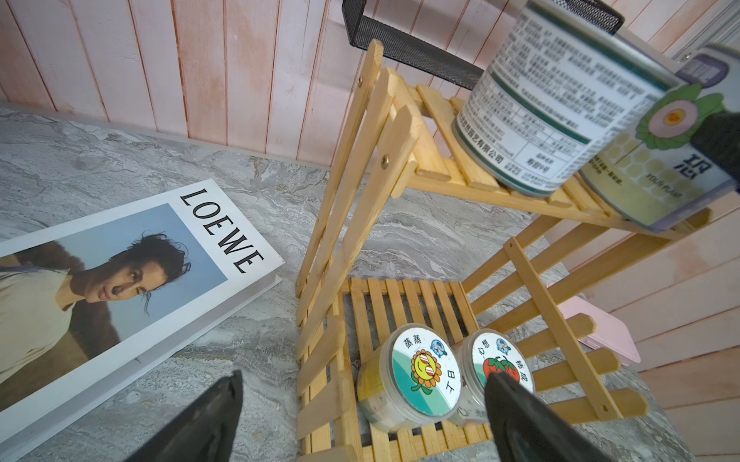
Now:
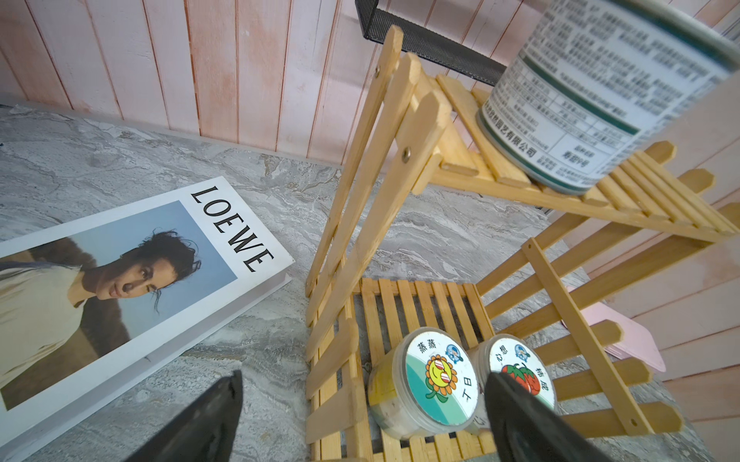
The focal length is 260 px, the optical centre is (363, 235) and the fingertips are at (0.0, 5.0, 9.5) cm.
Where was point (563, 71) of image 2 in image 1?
[523, 87]
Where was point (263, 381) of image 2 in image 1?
[253, 380]
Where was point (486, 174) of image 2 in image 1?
[459, 179]
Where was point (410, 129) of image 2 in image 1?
[389, 137]
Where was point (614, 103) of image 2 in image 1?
[567, 116]
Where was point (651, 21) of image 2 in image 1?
[593, 47]
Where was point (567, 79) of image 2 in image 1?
[527, 94]
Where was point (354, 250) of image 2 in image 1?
[341, 250]
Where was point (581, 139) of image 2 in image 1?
[541, 148]
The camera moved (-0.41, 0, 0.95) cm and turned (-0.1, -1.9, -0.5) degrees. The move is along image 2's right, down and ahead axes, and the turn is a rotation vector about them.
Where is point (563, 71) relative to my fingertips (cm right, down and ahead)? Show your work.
Match in image 1: (523, 87)
Lens distortion: small
Corrected for the turn = (523, 87) rotated by (0.1, 1.9, 0.5) degrees = (537, 85)
Shift in x = 537 - 563 = -26 px
Pixels from centre = 537 - 363 = 174 px
Depth = (focal length × move right - pixels from centre × move ahead) / shift = (260 × (-0.41) - 174 × 0.95) / (-26) = (-106.6 - 165.3) / (-26) = -271.9 / (-26) = 10.5 cm
Right of the camera ≈ 8.1 cm
Down from the camera ≈ -6.2 cm
Offset = (right, down, depth) - fingertips = (8.1, -6.2, 10.5) - (0.0, 5.0, 9.5) = (8.1, -11.2, 1.0) cm
Between the fingers? no
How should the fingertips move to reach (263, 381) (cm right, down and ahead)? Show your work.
Match in image 1: (253, 380)
Lens distortion: small
Corrected for the turn = (253, 380) rotated by (0.1, 1.9, 0.5) degrees = (262, 377)
Shift in y = 377 - 381 = -4 px, too small to triangulate
Estimated depth ≈ 27.9 cm
Right of the camera ≈ -10.8 cm
Down from the camera ≈ 14.7 cm
Offset = (right, down, depth) - fingertips = (-10.8, 14.7, 27.9) - (0.0, 5.0, 9.5) = (-10.8, 9.7, 18.4) cm
Between the fingers? no
